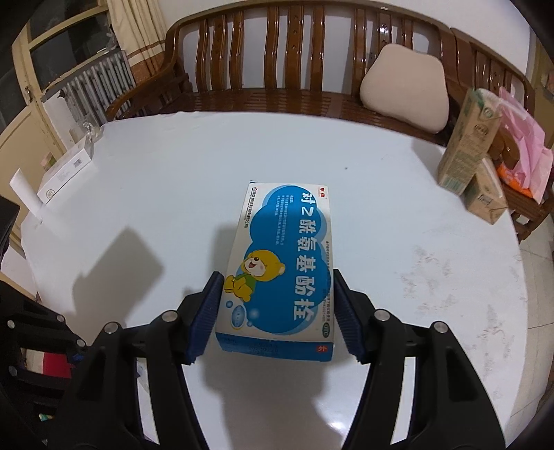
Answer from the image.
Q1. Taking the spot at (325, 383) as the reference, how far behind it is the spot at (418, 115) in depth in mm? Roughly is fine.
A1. 522 mm.

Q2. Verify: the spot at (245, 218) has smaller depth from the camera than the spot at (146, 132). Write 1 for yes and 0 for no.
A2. 1

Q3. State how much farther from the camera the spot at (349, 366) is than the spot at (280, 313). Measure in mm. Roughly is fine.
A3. 24 mm.

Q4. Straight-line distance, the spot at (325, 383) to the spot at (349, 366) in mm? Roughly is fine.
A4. 21 mm.

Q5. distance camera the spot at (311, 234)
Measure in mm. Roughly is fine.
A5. 124 mm.

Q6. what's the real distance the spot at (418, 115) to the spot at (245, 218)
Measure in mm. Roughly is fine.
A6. 881 mm.

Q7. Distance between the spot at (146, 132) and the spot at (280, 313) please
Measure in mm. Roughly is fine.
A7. 446 mm.

